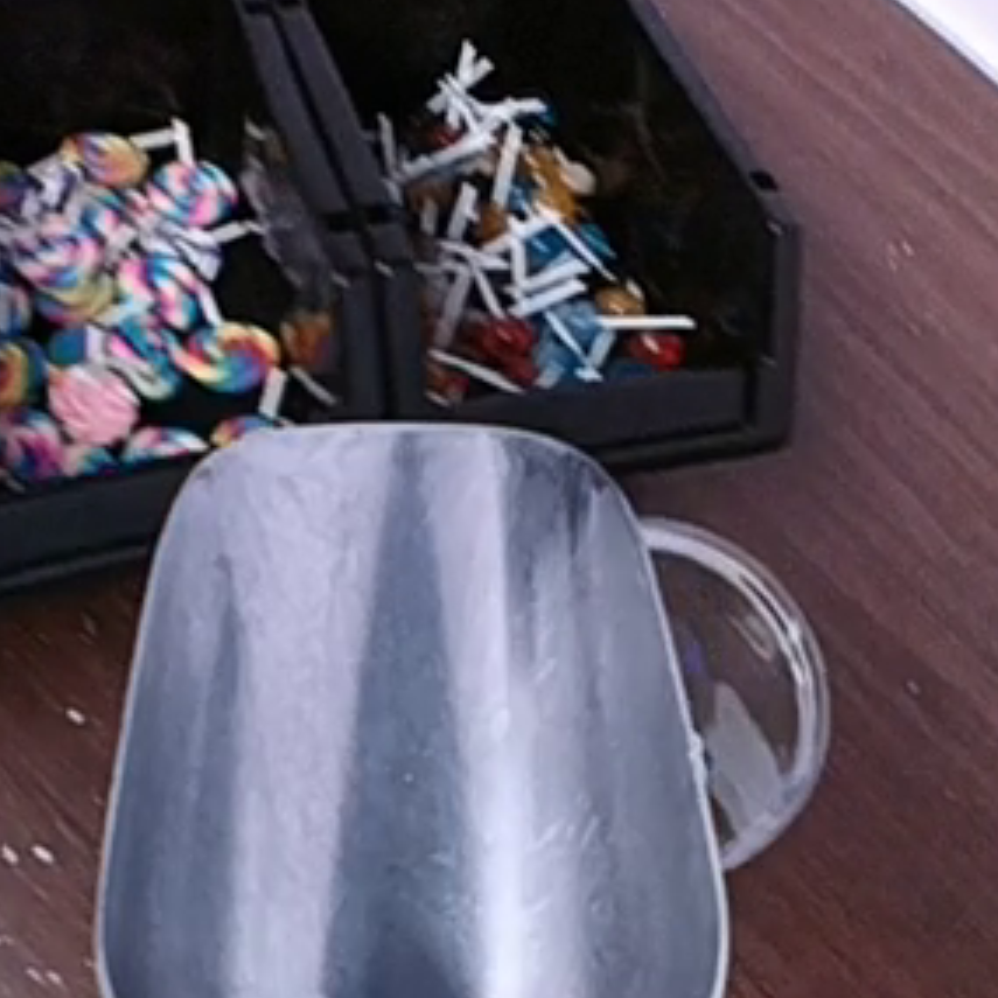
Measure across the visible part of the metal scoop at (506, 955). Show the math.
Actual span ≈ 5.6 cm
Edges: (99, 955), (726, 955)
Span in pixels = 726 - 99 = 627 px
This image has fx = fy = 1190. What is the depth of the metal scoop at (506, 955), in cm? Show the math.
Depth = focal length · actual span / span in pixels = 1190 · 5.6 / 627 = 10.6 cm
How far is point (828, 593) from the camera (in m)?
0.382
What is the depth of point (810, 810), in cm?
35.8
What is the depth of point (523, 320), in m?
0.356
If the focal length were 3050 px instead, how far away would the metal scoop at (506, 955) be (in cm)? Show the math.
Depth = focal length · actual span / span in pixels = 3050 · 5.6 / 627 = 27.2 cm
